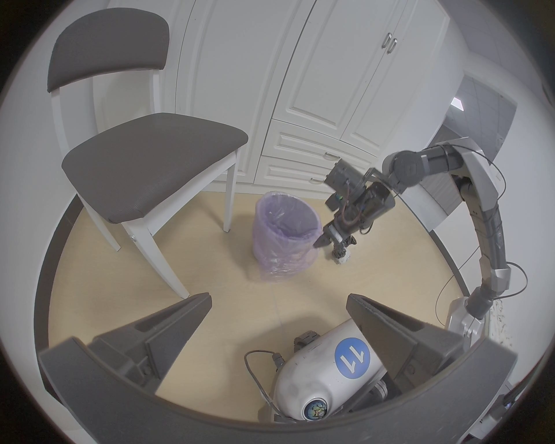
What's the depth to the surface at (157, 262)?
Depth: 235 millimetres.
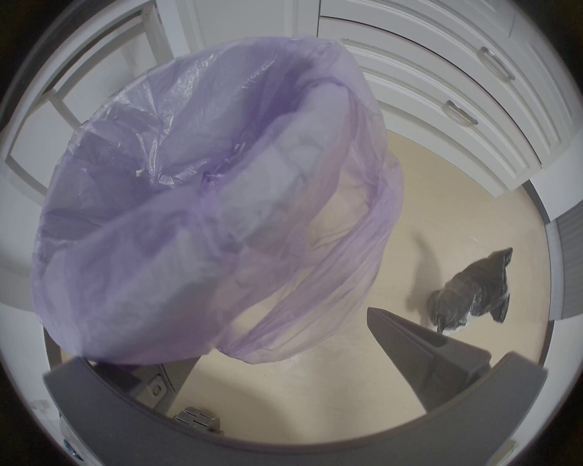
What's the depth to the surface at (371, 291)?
Depth: 247 millimetres.
